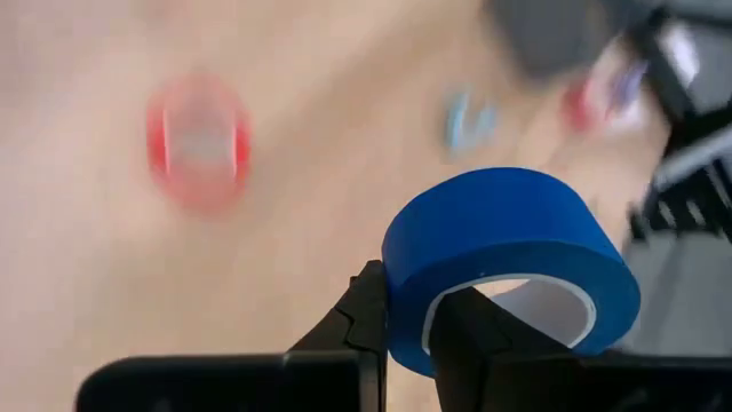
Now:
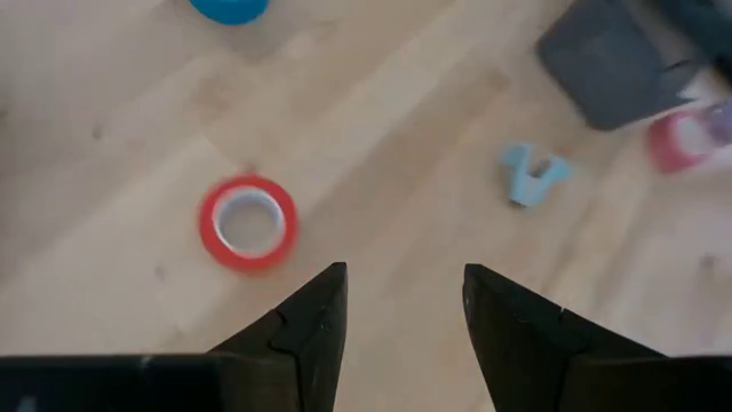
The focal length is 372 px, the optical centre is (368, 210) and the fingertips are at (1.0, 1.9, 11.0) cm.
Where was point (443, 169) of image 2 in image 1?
[389, 111]
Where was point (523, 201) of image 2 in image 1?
[458, 145]
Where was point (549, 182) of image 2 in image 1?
[482, 129]
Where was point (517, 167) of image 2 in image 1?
[455, 113]
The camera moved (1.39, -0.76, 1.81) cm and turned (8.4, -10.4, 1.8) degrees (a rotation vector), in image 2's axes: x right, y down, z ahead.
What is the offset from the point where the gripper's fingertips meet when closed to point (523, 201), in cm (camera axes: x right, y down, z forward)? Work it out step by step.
Same point in image 1: (458, 145)
Lens distortion: small
Corrected for the turn = (458, 145) rotated by (-8.4, 10.4, -1.8) degrees = (530, 194)
Shift in x = 530 - 523 = 7 px, too small to triangulate
Estimated depth ≈ 32.0 cm
Right of the camera = (x - centre x) × depth / focal length = (523 - 368) × 32.0 / 372 = 13.3 cm
Down from the camera = (y - centre y) × depth / focal length = (201 - 210) × 32.0 / 372 = -0.8 cm
Offset = (right, down, depth) - fingertips = (13.3, -0.8, 32.0) - (1.0, 1.9, 11.0) = (12.3, -2.7, 21.0) cm
Would closing now pinch that exact spot? no
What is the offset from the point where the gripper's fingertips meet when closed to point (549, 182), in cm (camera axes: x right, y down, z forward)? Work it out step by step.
Same point in image 1: (482, 129)
Lens distortion: small
Corrected for the turn = (482, 129) rotated by (-8.4, 10.4, -1.8) degrees = (556, 176)
Shift in x = 556 - 549 = 7 px, too small to triangulate
Estimated depth ≈ 32.4 cm
Right of the camera = (x - centre x) × depth / focal length = (549 - 368) × 32.4 / 372 = 15.8 cm
Down from the camera = (y - centre y) × depth / focal length = (182 - 210) × 32.4 / 372 = -2.4 cm
Offset = (right, down, depth) - fingertips = (15.8, -2.4, 32.4) - (1.0, 1.9, 11.0) = (14.8, -4.3, 21.4) cm
Would closing now pinch that exact spot? no
